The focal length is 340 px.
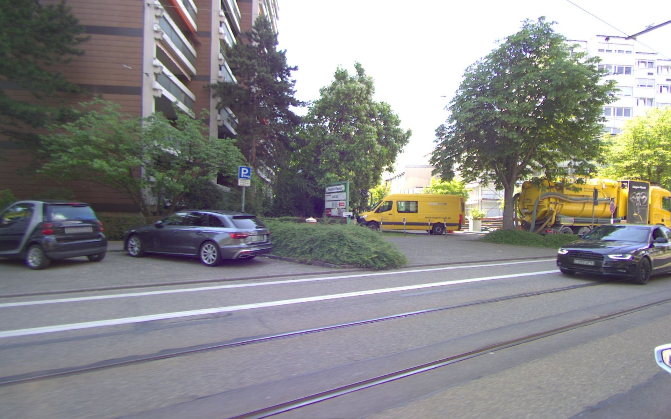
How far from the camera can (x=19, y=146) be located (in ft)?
54.0

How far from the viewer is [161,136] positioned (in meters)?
13.0

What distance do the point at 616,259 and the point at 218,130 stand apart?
25.3m

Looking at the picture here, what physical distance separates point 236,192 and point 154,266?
1491 centimetres

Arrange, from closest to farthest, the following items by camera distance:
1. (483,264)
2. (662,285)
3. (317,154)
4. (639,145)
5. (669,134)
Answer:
(662,285) → (483,264) → (317,154) → (669,134) → (639,145)

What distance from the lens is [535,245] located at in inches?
658

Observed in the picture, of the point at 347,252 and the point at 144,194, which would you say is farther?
the point at 144,194

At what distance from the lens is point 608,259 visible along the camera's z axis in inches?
339

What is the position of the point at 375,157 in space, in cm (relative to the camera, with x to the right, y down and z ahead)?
(300, -417, 2756)

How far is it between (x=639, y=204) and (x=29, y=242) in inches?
1125

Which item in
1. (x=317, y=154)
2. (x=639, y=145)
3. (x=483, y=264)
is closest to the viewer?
(x=483, y=264)

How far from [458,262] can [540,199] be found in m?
11.3

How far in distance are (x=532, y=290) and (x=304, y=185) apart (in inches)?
695

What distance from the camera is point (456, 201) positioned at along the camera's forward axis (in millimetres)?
22653

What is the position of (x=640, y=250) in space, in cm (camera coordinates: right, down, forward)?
(743, 91, 846)

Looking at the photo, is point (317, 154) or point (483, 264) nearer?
point (483, 264)

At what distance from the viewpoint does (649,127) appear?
1029 inches

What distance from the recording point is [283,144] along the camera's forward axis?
24.1 meters

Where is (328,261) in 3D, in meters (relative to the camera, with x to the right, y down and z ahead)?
(-0.26, 1.30, 9.53)

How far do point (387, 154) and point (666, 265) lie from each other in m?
21.1

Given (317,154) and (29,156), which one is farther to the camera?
(317,154)

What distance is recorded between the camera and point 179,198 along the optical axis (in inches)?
660

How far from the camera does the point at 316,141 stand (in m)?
28.5
